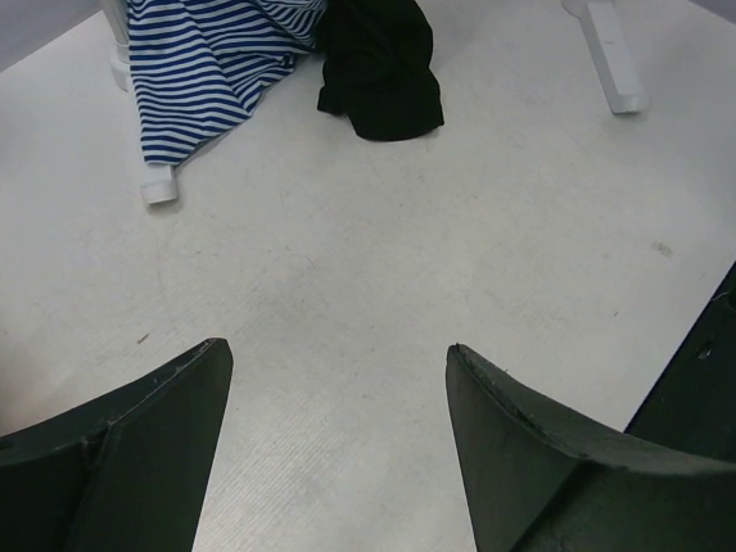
Determine if the end effector, advanced 900 mm along its pointing direction, would still be short of the dark fabric at pixel (374, 34). Answer yes or no.
Answer: No
How far must the arm move sideways so the gripper is aligned with the dark fabric at pixel (374, 34)? In millimeters, please.
Answer: 19 right
